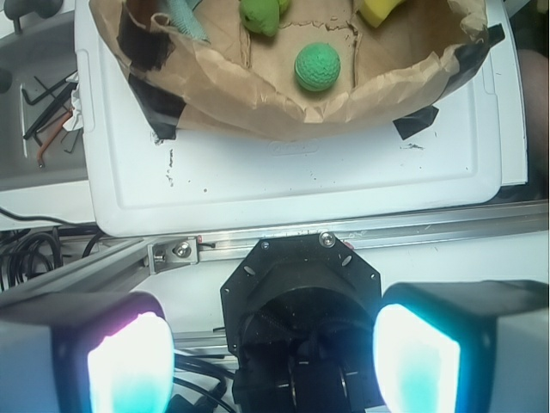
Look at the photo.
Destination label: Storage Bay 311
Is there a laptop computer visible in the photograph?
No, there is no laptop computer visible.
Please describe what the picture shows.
The picture shows a brown paper container holding several colourful objects on a white surface, with metal framing, black hardware, cables and two glowing gripper fingers around it.
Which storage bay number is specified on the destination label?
Storage Bay 311
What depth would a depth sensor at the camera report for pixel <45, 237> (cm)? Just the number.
29.8
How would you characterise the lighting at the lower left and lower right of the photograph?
Those areas are overexposed, with a bright, coloured glow.
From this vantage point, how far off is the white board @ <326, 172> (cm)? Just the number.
27.5
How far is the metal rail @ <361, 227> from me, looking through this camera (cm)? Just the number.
27.3
